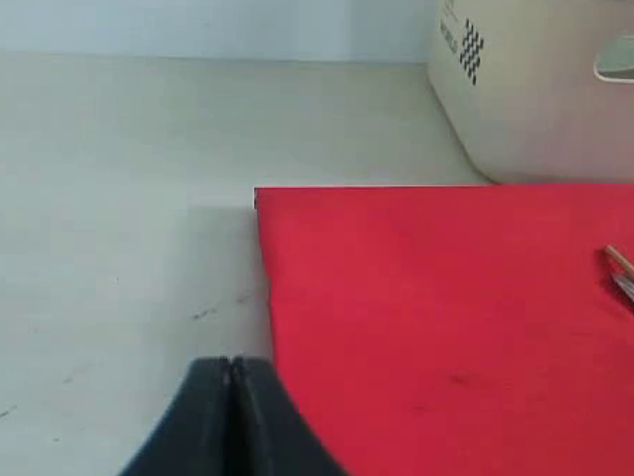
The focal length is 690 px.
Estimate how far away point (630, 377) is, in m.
0.34
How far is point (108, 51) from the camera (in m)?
0.67
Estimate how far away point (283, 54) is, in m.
0.68
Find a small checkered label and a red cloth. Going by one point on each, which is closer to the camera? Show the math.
Small checkered label: pixel (475, 43), depth ≈ 50.2 cm
Red cloth: pixel (465, 359), depth ≈ 34.4 cm
Comparison: 34.4 < 50.2
Closer to the camera: red cloth
